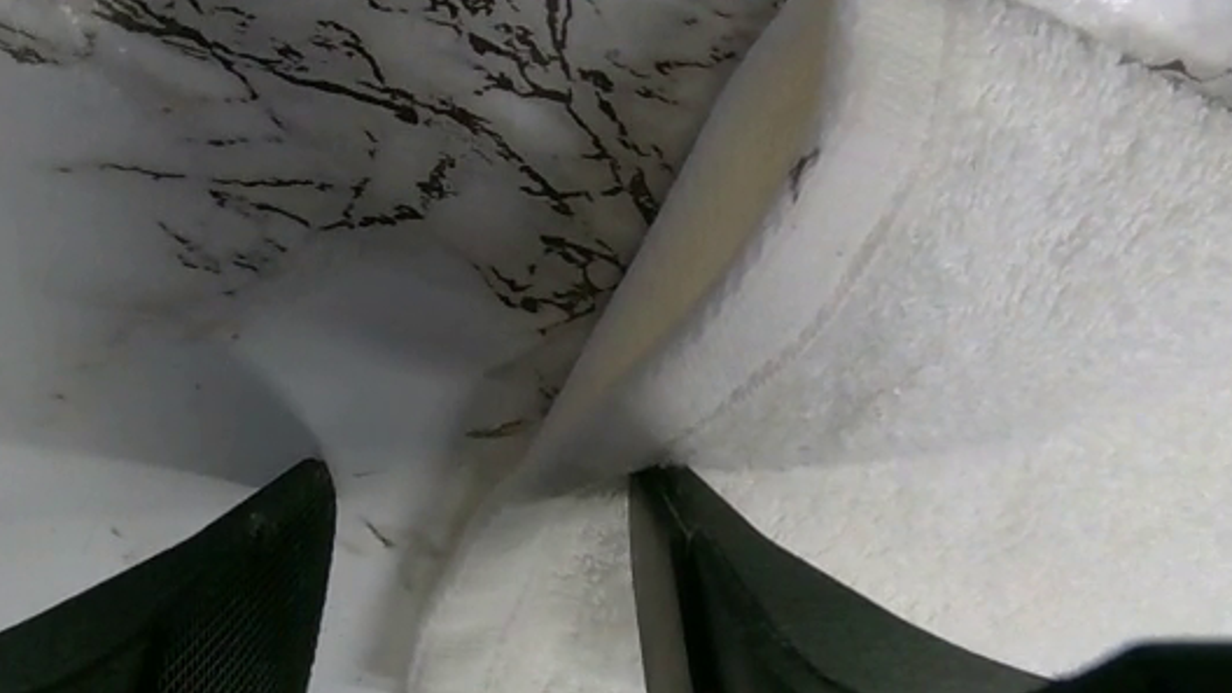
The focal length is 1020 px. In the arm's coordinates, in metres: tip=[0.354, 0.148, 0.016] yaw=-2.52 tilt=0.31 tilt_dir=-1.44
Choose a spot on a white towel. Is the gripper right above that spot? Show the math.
White towel: at (1039, 339)
Going straight down, the gripper lands at: (477, 459)
Gap right in the picture ≈ 0.079 m
Gap up in the picture ≈ 0.021 m
Picture right, in the arm's axes = (cos(yaw), sin(yaw)) = (cos(-2.52), sin(-2.52)) = (-0.813, -0.582)
Picture up, in the arm's axes = (-sin(yaw), cos(yaw)) = (0.582, -0.813)
Move = gap right * picture right + gap up * picture up = 0.079 * (-0.813, -0.582) + 0.021 * (0.582, -0.813) = (-0.052, -0.063) m
New position = tip + move = (0.354, 0.148) + (-0.052, -0.063) = (0.302, 0.085) m
Length of the move = sqrt((-0.052)^2 + (-0.063)^2) = 0.082 m
Lined up (within 0.02 m)? 0.082 >= 0.02, so no
